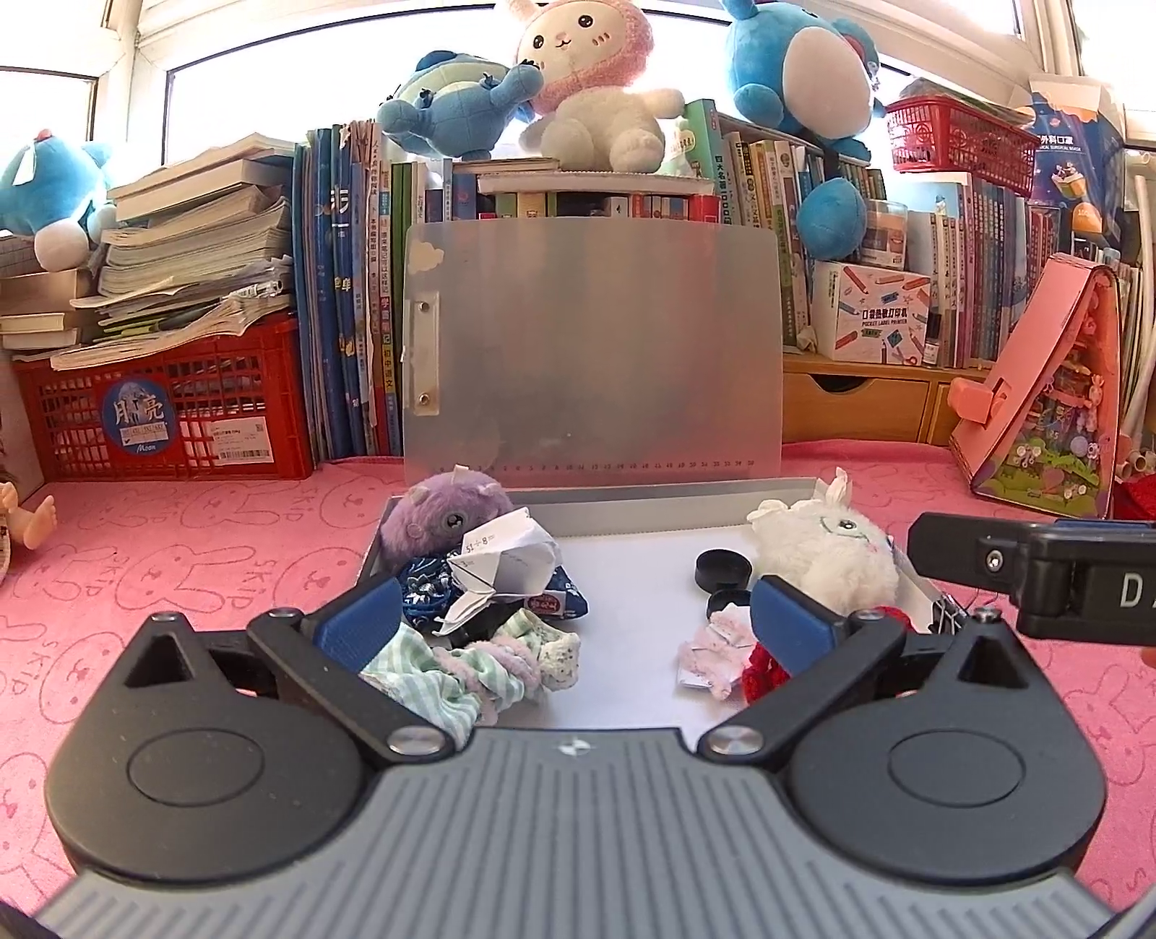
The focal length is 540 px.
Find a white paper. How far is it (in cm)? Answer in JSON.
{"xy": [507, 559], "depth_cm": 22.0}
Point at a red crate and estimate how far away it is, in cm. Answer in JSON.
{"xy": [933, 135], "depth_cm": 43.4}
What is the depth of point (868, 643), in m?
0.080
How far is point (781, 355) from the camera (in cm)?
43.1
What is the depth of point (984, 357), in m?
0.514
